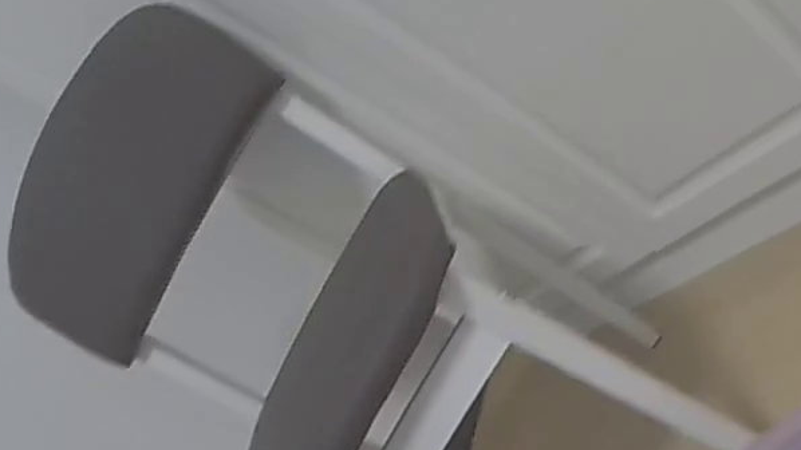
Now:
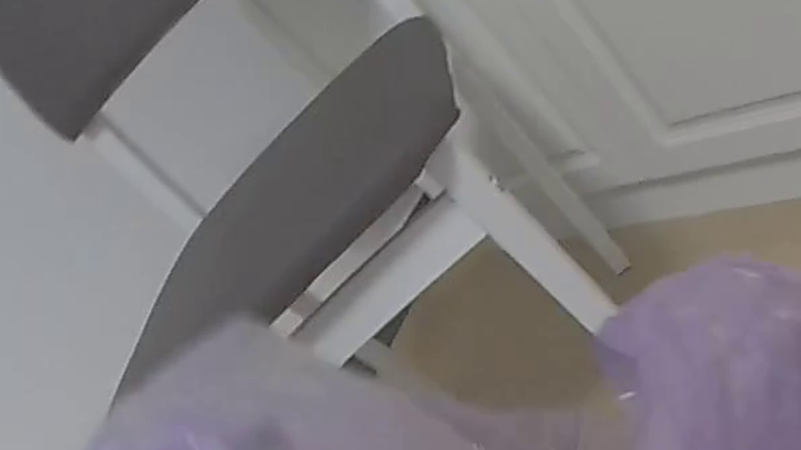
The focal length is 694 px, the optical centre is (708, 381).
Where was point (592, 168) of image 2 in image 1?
[599, 258]
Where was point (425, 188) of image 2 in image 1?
[447, 320]
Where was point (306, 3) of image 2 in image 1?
[301, 190]
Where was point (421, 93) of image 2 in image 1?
[418, 238]
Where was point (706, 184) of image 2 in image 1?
[705, 239]
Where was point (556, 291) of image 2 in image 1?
[597, 380]
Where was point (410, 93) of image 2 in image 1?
[409, 241]
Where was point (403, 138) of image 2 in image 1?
[413, 283]
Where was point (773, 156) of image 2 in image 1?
[756, 194]
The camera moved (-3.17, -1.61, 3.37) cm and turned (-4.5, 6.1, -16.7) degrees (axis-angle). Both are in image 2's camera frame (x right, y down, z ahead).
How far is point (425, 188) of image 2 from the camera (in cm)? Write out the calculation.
Match in image 1: (447, 320)
Lens distortion: too large to triangulate
Depth ≈ 41.8 cm
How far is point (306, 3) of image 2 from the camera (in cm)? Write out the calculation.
Match in image 1: (301, 190)
Lens distortion: too large to triangulate
Depth ≈ 71.7 cm
